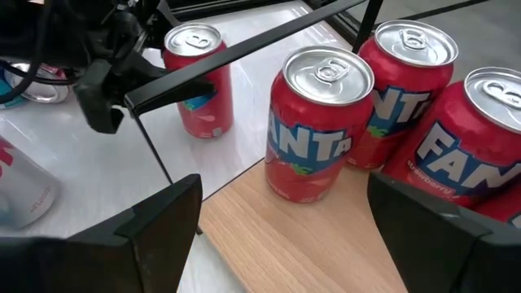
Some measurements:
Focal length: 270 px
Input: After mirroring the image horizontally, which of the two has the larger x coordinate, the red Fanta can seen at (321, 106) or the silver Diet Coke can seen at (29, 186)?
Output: the silver Diet Coke can
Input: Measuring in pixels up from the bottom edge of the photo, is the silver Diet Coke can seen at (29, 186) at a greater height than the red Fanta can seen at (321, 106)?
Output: no
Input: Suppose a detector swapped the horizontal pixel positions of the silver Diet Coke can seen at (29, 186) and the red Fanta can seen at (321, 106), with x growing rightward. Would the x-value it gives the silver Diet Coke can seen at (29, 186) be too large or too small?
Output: too large
